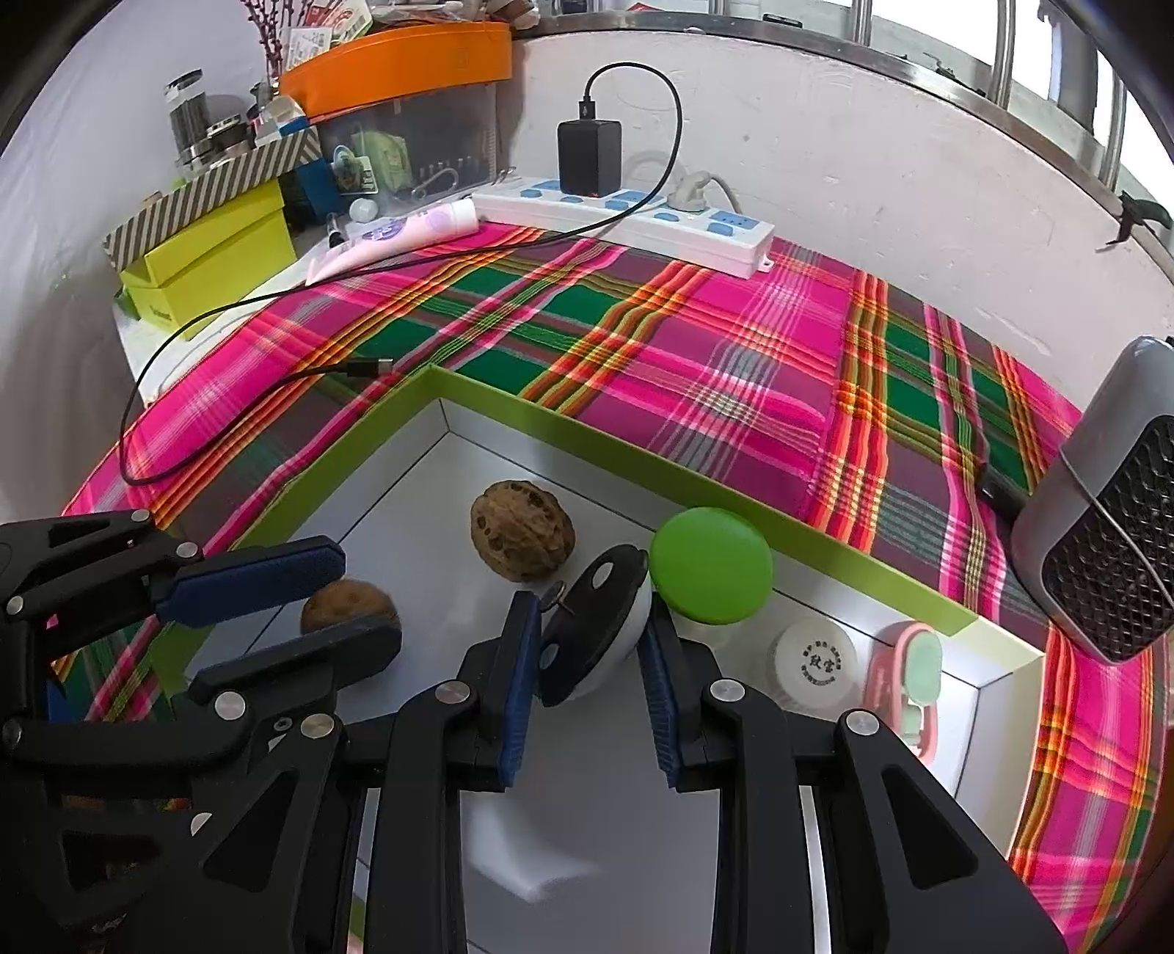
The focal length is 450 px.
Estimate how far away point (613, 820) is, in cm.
9.7
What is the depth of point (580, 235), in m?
0.31
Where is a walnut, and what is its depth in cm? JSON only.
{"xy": [523, 534], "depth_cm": 12.5}
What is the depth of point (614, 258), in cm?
28.3
